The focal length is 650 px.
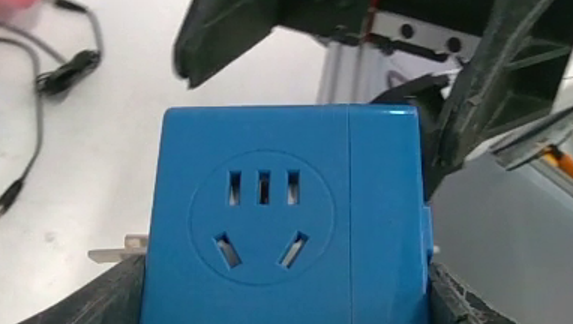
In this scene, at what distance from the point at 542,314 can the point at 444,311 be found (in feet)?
2.255

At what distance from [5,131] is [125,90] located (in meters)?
0.114

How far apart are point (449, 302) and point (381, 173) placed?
0.035m

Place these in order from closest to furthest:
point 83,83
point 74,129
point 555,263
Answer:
1. point 74,129
2. point 83,83
3. point 555,263

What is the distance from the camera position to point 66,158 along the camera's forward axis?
1.545 ft

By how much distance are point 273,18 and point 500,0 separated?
0.320 ft

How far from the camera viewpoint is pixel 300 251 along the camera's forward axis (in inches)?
5.16

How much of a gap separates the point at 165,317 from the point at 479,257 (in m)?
0.643

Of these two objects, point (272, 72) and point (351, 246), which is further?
point (272, 72)

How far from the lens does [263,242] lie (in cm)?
13.3

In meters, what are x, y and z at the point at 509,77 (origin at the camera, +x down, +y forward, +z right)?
(-0.029, 0.222, 0.077)

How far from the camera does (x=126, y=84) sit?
54.9cm

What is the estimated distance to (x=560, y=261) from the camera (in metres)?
0.828

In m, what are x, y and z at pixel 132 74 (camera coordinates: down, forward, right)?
(-0.074, 0.560, -0.129)

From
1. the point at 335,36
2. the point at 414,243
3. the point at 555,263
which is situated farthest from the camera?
the point at 555,263

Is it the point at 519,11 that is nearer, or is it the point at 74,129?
the point at 519,11

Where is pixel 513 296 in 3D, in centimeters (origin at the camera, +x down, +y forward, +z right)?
(15.2, 71.6, 25.7)

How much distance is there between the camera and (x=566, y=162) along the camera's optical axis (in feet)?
3.384

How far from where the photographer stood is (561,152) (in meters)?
1.066

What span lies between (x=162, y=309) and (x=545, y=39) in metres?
0.165

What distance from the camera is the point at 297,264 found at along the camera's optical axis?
0.130m

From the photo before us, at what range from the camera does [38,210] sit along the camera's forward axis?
434mm

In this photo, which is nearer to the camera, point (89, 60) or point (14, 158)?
point (14, 158)
